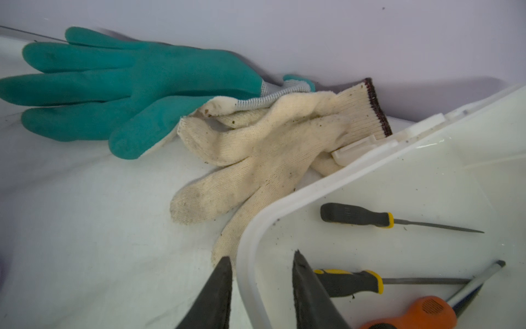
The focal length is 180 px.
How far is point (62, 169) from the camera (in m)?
0.144
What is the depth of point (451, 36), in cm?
16.1
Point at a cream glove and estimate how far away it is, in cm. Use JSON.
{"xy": [265, 154], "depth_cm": 16.1}
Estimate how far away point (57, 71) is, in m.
0.146
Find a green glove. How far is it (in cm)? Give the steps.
Pixel: (136, 85)
Opposite edges: (146, 151), (163, 44)
Apparent span = √((163 - 146)² + (151 - 44)²) = 108 px
True span ≈ 8.9 cm
Depth = focal length × true span / apparent span = 180 × 8.9 / 108 = 14.8 cm
